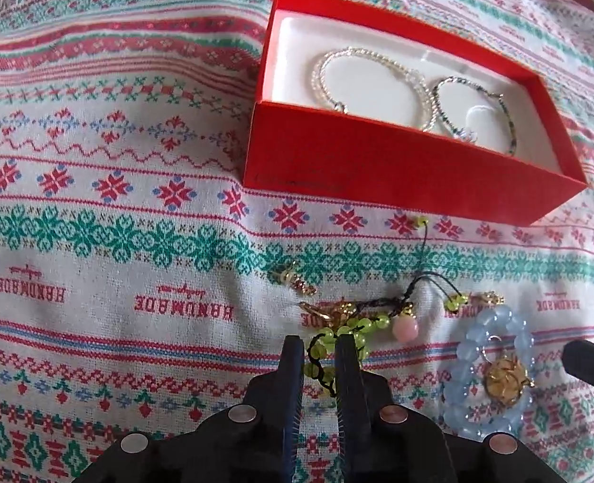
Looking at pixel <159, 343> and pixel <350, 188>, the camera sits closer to pixel <159, 343>.
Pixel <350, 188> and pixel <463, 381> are 10.8cm apart.
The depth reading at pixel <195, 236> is 13.9cm.
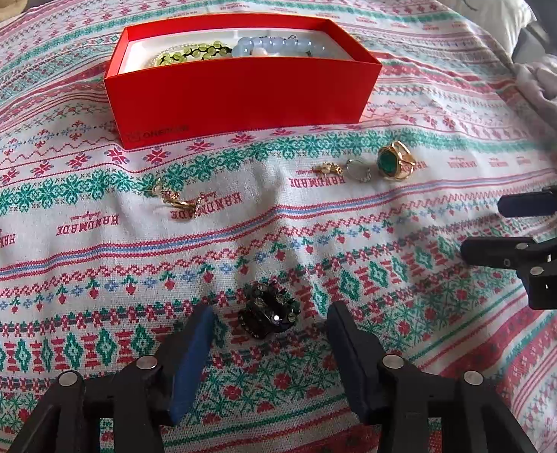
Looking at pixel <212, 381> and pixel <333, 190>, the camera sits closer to pixel <212, 381>.
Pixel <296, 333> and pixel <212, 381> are 4.3cm apart.
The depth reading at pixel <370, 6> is 35.6cm.
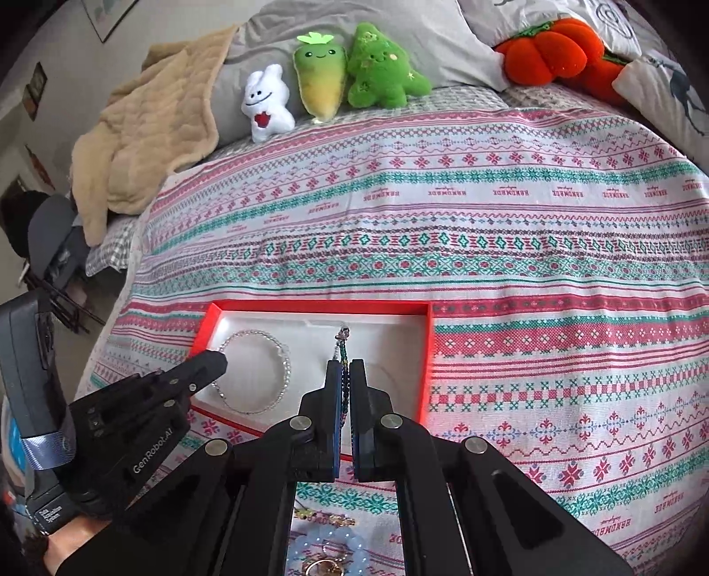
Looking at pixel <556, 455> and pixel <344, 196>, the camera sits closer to pixel <556, 455>.
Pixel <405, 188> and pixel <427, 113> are 16.4cm apart.
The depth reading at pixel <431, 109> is 37.1cm.
